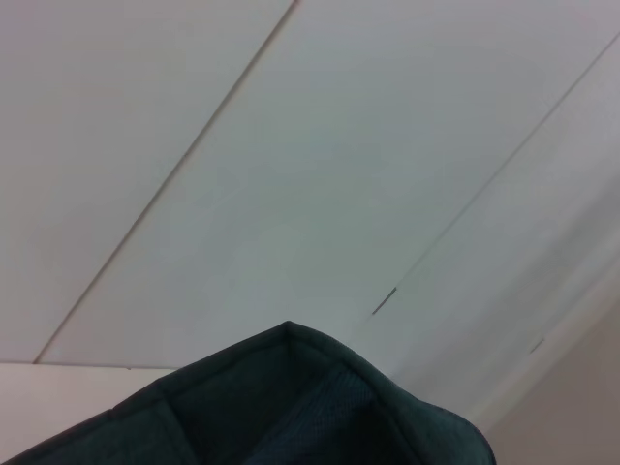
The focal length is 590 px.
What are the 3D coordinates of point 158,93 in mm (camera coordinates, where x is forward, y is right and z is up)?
(337, -82, 81)

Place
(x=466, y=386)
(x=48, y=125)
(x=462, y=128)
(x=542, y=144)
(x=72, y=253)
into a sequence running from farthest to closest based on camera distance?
(x=466, y=386) → (x=542, y=144) → (x=462, y=128) → (x=72, y=253) → (x=48, y=125)

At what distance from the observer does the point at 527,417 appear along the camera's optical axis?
163.2 centimetres

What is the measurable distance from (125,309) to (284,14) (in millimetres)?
243

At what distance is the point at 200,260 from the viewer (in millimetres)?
457

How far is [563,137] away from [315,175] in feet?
1.195

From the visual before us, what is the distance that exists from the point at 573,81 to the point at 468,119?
0.152 metres

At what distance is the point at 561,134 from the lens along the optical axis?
2.208ft

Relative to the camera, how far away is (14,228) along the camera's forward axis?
1.132 feet

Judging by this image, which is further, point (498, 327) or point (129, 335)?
point (498, 327)

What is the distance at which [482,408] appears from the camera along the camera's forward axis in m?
1.454

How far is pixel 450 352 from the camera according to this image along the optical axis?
984 mm

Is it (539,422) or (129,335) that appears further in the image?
(539,422)

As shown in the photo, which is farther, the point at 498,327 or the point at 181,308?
the point at 498,327

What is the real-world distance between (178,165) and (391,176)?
0.713 feet

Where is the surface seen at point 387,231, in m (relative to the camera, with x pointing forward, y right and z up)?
(0.592, 0.085, 0.004)

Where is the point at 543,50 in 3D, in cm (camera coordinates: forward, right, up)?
(53.5, 21.6, 16.6)

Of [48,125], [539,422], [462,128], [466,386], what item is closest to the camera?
[48,125]

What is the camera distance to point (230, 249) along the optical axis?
1.538 ft

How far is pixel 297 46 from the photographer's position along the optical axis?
371mm

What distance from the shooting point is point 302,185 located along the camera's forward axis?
0.466 metres

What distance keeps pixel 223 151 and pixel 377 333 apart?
0.428 m

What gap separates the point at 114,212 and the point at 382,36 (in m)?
0.214
